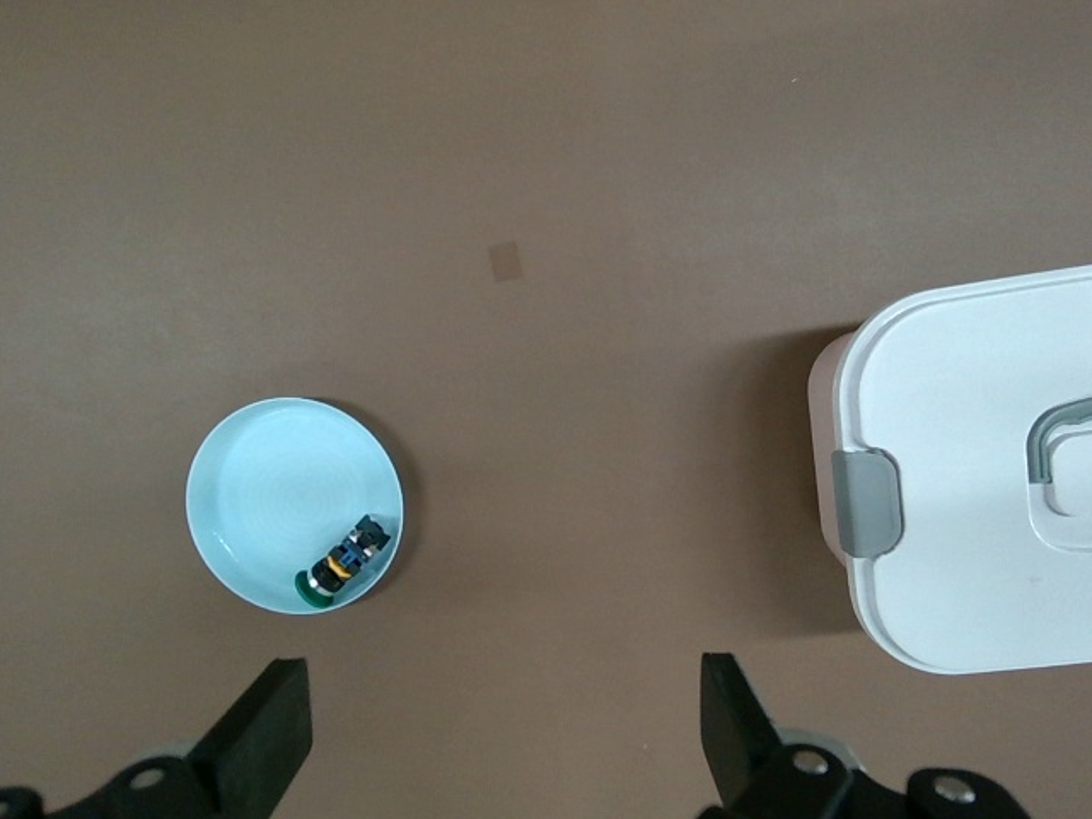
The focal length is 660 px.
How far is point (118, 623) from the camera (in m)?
0.589
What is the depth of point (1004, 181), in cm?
51.1
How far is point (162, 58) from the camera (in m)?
0.535
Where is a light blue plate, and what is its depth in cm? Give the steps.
Position in the image: (290, 470)
Edge pixels: (186, 505), (401, 505)
Size in pixels = 401 − 186 = 215 px
Physical size ≈ 18.4 cm
Depth = focal length × physical size ÷ size in pixels = 660 × 18.4 ÷ 215 = 56.5 cm
